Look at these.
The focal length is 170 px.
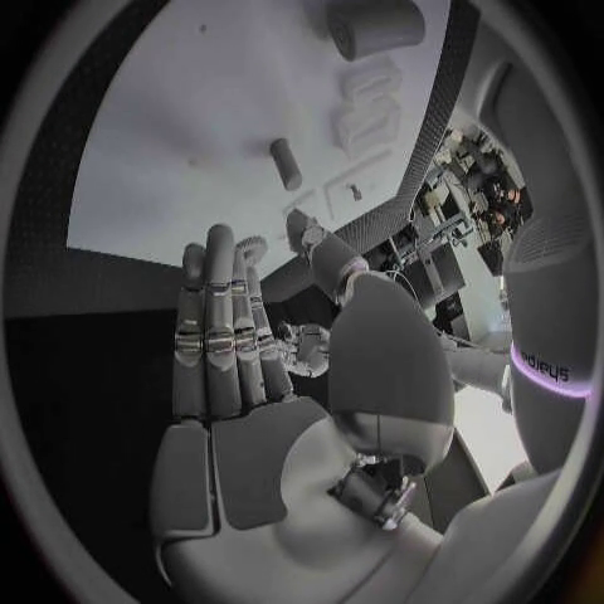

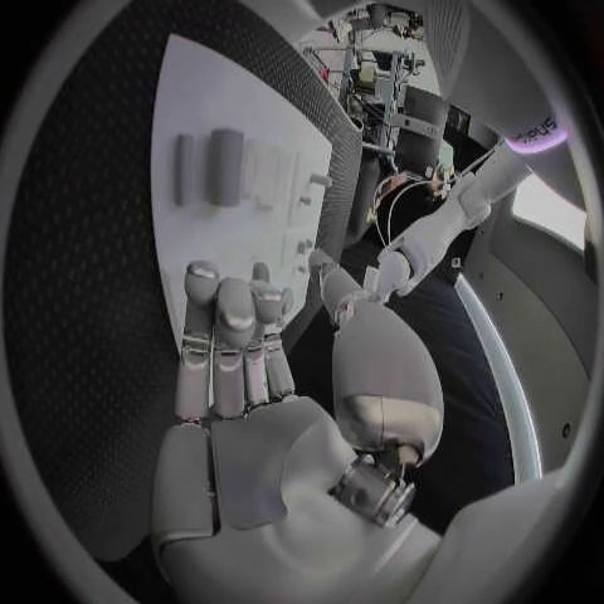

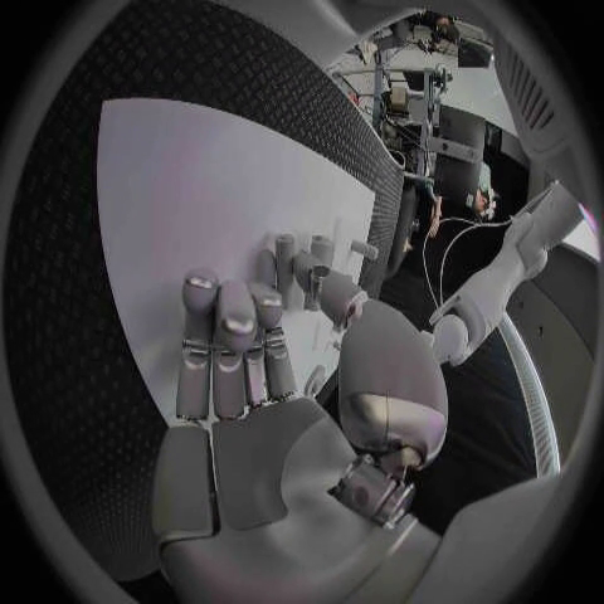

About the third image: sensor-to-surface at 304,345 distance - 9.9 inches
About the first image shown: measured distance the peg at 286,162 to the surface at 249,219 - 4.4 inches
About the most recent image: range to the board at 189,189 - 3.1 inches
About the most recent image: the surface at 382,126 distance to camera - 33.1 inches
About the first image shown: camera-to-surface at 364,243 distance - 22.9 inches
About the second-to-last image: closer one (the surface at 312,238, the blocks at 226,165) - The blocks at 226,165
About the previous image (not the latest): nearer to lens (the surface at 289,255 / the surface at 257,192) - The surface at 257,192
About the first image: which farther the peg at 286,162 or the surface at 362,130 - The surface at 362,130
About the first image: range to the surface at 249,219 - 8.5 inches
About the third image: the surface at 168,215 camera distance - 3.0 inches
